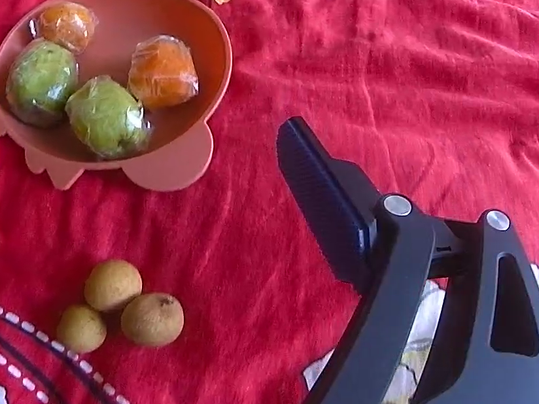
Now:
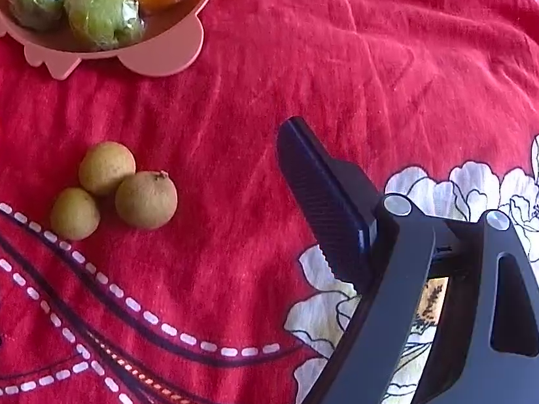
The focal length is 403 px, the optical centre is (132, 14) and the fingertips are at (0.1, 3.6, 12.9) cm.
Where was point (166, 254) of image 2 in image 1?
[172, 369]
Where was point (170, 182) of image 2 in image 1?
[176, 304]
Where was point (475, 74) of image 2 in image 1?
[497, 167]
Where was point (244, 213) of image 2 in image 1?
[250, 332]
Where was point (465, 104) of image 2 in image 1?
[484, 204]
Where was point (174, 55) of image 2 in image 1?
[182, 169]
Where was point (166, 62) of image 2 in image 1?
[173, 176]
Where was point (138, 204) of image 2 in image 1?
[143, 328]
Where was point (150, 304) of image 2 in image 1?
out of view
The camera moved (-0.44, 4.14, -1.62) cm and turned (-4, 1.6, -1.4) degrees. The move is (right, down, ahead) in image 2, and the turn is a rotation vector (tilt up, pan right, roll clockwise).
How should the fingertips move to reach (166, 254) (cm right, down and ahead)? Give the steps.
Same point in image 1: (172, 369)
Lens distortion: too large to triangulate
Depth by eye ≈ 14.5 cm
Right of the camera ≈ 1.4 cm
Down from the camera ≈ 9.9 cm
From the fingertips = (right, down, depth) - fingertips = (1.4, 9.9, 14.5) - (0.1, 3.6, 12.9) = (1.3, 6.3, 1.6) cm
Would closing now pinch that exact spot? no
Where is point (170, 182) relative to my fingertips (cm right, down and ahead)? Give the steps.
Same point in image 1: (176, 304)
Lens distortion: too large to triangulate
Depth by eye ≈ 16.0 cm
Right of the camera ≈ 1.6 cm
Down from the camera ≈ 7.1 cm
From the fingertips = (right, down, depth) - fingertips = (1.6, 7.1, 16.0) - (0.1, 3.6, 12.9) = (1.5, 3.5, 3.1) cm
Would closing now pinch that exact spot? no
